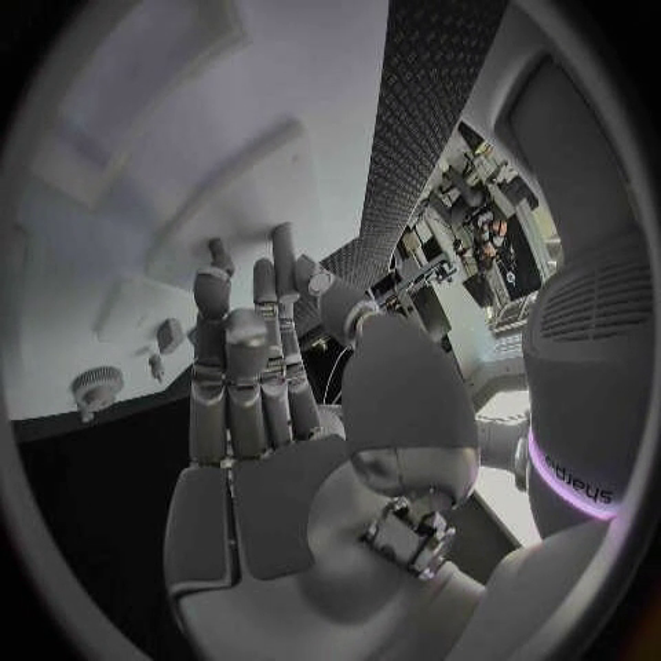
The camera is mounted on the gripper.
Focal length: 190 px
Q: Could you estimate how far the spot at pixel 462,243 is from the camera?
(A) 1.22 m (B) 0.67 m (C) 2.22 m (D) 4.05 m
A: C
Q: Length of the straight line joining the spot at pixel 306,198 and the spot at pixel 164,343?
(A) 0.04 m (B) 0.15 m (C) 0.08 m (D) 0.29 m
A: B
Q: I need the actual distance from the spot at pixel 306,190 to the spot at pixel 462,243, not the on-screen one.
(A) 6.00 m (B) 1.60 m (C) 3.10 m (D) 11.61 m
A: C
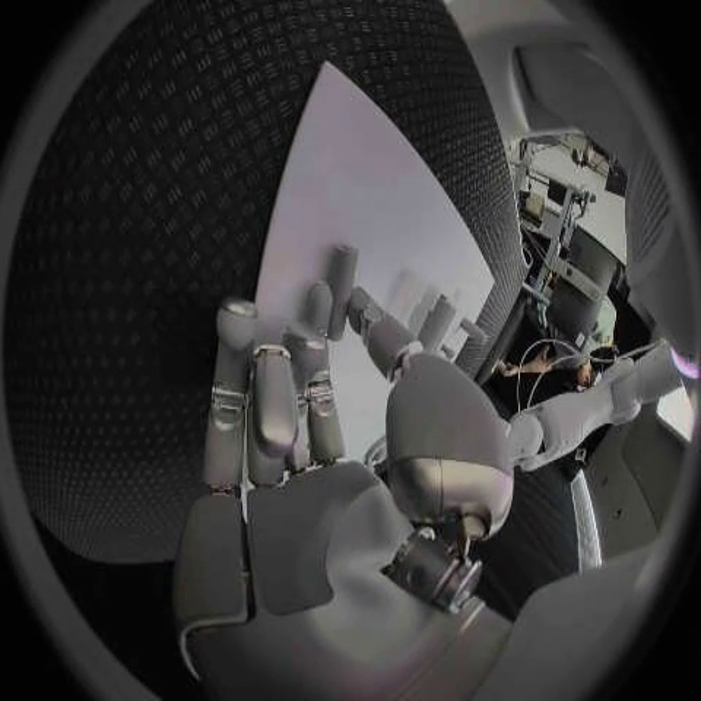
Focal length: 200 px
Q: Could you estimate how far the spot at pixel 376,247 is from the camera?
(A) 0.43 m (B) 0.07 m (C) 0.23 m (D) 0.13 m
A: D
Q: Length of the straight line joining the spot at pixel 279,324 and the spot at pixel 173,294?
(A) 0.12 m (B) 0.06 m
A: B
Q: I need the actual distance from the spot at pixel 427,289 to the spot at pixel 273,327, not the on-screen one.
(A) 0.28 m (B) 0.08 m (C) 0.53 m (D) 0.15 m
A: D
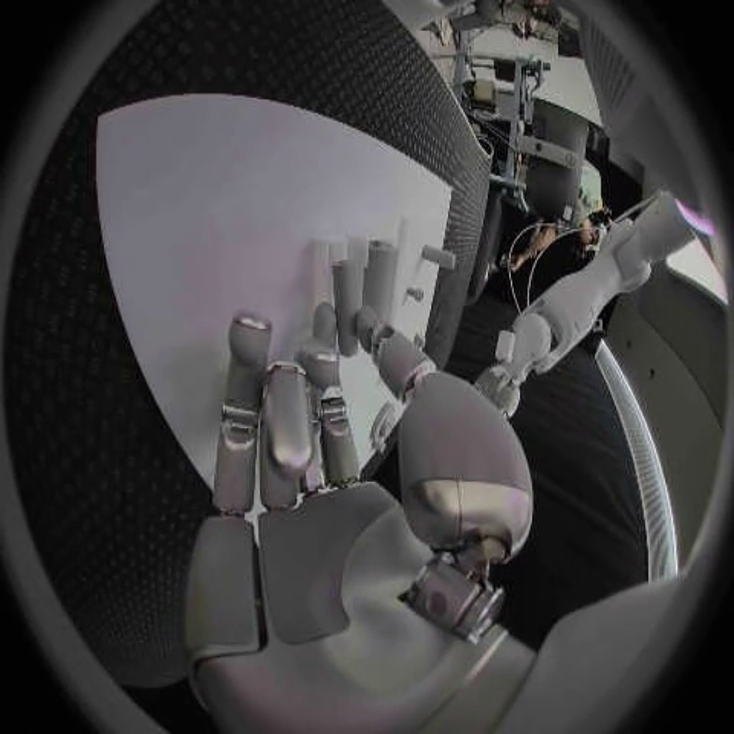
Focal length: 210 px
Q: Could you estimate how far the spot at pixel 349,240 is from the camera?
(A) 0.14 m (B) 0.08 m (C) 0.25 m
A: A
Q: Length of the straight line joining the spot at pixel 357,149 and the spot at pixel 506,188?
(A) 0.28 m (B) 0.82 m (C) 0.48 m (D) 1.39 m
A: D
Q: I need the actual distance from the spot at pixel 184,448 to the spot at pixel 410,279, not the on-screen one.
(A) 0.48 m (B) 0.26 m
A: B
